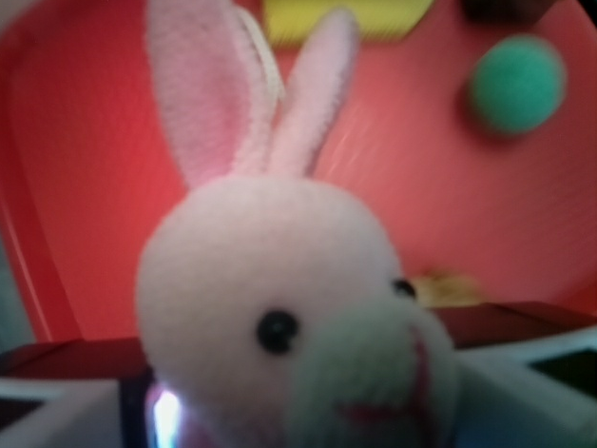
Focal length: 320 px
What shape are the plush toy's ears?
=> Long and narrow
Could you estimate how far the spot at pixel column 40, row 71 is from the camera? Tell me briefly.
=> About 16.8 cm.
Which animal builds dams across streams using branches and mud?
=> The beaver
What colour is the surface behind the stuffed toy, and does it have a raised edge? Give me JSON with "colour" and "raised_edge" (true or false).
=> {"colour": "red", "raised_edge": true}
Which has the lower depth value, the spot at pixel column 71, row 295 or the teal ball seen at column 517, row 84? Tell me briefly.
=> The teal ball seen at column 517, row 84, I think.
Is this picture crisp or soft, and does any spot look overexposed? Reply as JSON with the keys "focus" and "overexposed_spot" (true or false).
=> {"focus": "soft", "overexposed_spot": true}
